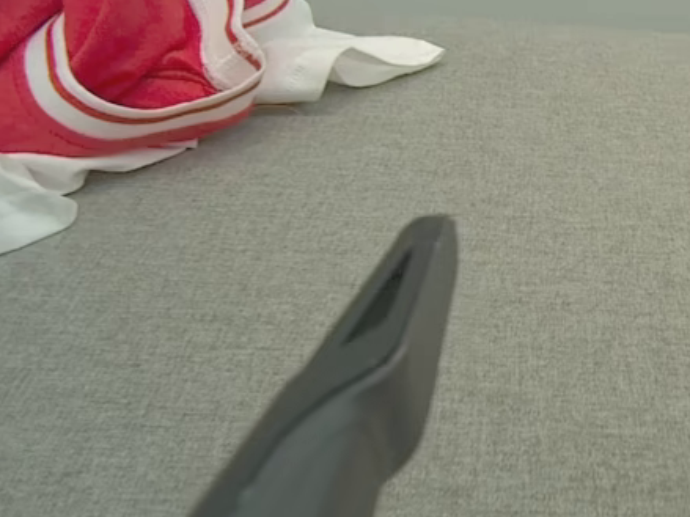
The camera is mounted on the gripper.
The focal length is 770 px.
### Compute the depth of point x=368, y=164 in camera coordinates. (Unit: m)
0.313 m.

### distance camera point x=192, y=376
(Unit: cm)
Its depth is about 24.4 cm.

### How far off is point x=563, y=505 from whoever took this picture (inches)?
Estimated at 7.7 in.

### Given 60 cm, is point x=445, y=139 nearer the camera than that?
Yes

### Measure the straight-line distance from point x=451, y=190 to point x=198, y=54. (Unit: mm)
Just about 115 mm.

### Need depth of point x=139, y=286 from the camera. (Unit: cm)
That's 27.5 cm.

